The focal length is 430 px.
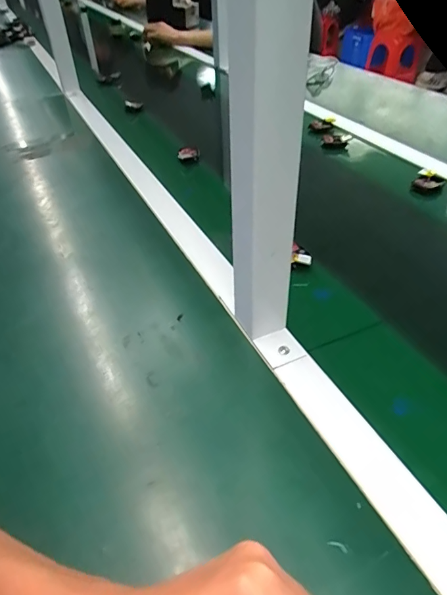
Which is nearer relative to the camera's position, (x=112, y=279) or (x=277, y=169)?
(x=277, y=169)

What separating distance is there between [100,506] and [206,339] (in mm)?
201

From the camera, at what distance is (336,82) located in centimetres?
112.1

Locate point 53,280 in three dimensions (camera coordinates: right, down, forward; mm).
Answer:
(-194, -20, 491)

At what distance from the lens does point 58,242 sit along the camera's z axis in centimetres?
56.6

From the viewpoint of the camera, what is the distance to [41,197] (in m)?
0.643

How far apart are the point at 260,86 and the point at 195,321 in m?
0.244

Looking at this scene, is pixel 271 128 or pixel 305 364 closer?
pixel 271 128

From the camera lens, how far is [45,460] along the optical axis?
419mm

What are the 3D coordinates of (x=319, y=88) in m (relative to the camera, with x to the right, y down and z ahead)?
(0.239, -0.524, 1.075)

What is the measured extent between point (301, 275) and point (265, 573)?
0.361 metres

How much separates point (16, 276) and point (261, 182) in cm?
33.1

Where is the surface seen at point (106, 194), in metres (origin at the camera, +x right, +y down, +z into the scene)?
(-0.185, -0.163, 0.682)

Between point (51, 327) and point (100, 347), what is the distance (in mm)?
72

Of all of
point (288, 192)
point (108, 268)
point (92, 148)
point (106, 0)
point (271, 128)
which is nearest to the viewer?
point (271, 128)

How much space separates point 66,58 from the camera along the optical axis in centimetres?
105.6

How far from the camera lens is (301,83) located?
28.6cm

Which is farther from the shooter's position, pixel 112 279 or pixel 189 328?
pixel 112 279

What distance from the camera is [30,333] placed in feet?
1.505

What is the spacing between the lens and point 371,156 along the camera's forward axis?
0.740 m

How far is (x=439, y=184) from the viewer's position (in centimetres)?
64.9

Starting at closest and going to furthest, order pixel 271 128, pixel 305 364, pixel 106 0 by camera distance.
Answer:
1. pixel 271 128
2. pixel 305 364
3. pixel 106 0

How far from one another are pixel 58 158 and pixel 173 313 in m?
0.463
